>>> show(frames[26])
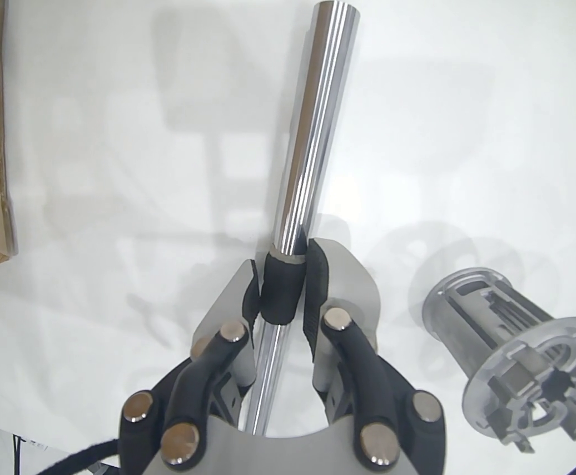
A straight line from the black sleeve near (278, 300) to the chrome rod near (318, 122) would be 3.1 inches long.
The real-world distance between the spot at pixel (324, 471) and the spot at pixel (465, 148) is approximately 5.3 inches.
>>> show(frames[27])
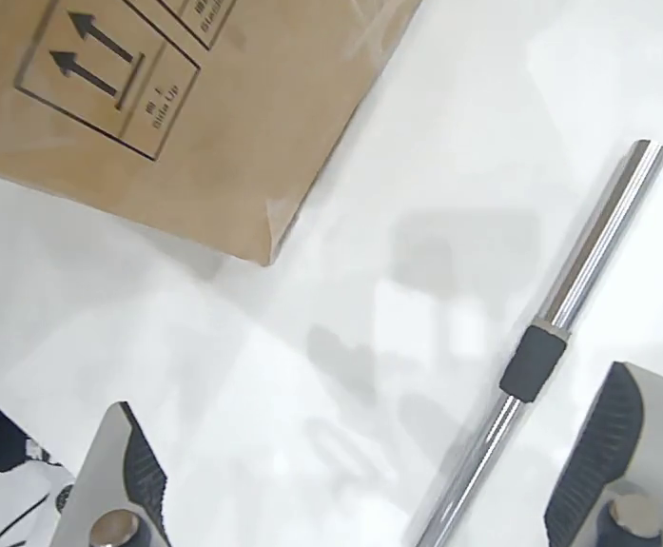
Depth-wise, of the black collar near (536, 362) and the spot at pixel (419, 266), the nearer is the black collar near (536, 362).
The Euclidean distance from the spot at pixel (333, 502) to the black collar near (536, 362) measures 5.2 inches.
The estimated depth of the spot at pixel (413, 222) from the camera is 9.4 inches.
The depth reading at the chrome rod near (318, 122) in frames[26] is 4.1 inches.
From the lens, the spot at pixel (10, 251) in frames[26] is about 5.8 inches away.
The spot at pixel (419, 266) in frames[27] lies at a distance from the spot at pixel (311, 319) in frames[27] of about 2.6 inches.
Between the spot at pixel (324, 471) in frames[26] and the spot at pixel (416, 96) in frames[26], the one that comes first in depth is the spot at pixel (324, 471) in frames[26].
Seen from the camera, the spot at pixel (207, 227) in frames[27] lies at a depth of 8.0 inches.
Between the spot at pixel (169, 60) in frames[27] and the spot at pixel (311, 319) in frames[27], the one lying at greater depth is the spot at pixel (311, 319) in frames[27].
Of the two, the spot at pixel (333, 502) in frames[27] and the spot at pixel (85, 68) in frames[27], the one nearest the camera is the spot at pixel (85, 68) in frames[27].
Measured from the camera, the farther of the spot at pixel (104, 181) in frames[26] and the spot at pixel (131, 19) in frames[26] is the spot at pixel (104, 181) in frames[26].
